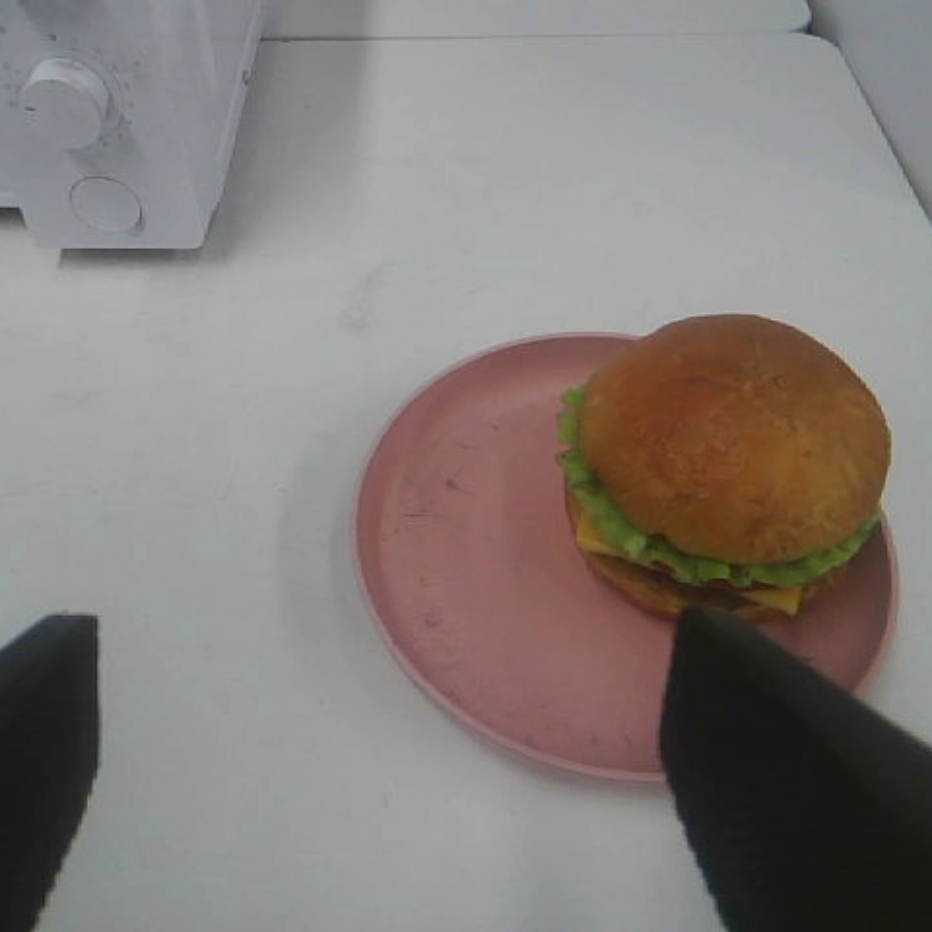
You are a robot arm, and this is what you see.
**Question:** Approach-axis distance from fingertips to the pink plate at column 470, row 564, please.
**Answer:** 25.4 cm ahead.

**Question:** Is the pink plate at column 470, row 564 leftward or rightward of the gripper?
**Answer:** Right, I think.

